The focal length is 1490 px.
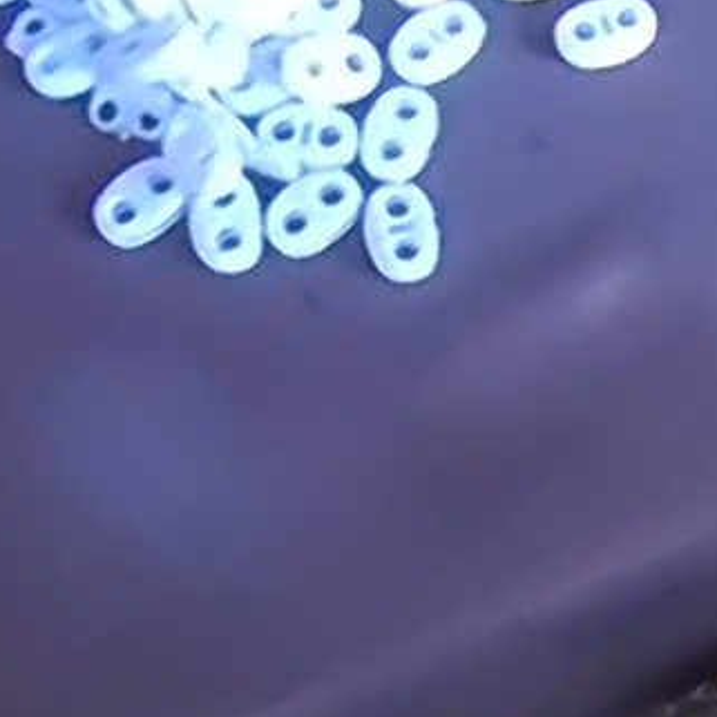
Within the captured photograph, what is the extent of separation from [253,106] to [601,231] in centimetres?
8.1

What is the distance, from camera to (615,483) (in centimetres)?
31.6

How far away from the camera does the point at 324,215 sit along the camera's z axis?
12.93 inches

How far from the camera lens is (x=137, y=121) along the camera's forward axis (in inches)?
13.41

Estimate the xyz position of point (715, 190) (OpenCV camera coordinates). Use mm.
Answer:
(79, -37, 325)

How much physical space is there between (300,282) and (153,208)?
0.036 m

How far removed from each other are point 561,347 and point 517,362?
0.010 meters

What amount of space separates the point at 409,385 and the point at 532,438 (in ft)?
0.096

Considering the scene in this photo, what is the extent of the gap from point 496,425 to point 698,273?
55 mm

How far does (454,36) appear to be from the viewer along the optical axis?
13.37 inches

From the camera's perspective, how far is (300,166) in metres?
0.331

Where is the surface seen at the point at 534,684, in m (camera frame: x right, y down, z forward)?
(0.041, 0.075, 0.338)

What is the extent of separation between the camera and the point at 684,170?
0.328 meters

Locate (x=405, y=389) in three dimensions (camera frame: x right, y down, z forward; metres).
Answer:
(0.010, 0.007, 0.324)

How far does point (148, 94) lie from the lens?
341 mm

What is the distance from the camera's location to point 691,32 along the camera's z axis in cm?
33.7

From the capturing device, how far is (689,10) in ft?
1.113
